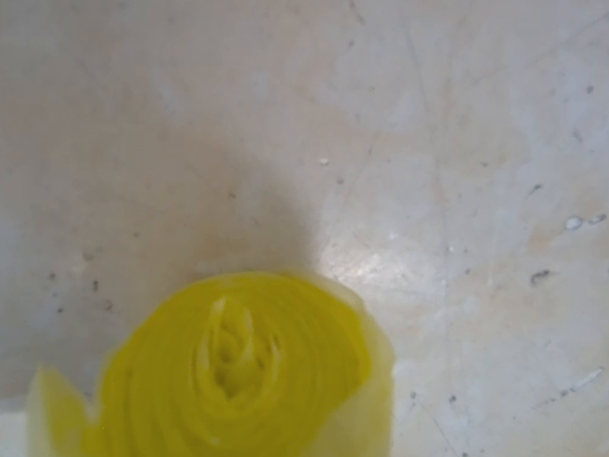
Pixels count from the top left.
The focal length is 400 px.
Query: Which of point (x=459, y=125) and point (x=86, y=7) is at the front, depth-wise?
Result: Point (x=86, y=7)
Query: Which of point (x=320, y=207) and point (x=119, y=61) is at the front, depth-wise?
Result: Point (x=119, y=61)
Query: Which of point (x=38, y=167) and point (x=466, y=398) is at the front, depth-wise?
Result: Point (x=38, y=167)
Query: In this picture, how far from the camera is point (x=273, y=15)?
Result: 0.069 m
Query: How far does point (x=320, y=207) sit from point (x=38, y=167)?
Result: 0.056 m
Query: Distance, point (x=466, y=398) to point (x=459, y=125)?
Result: 0.075 m
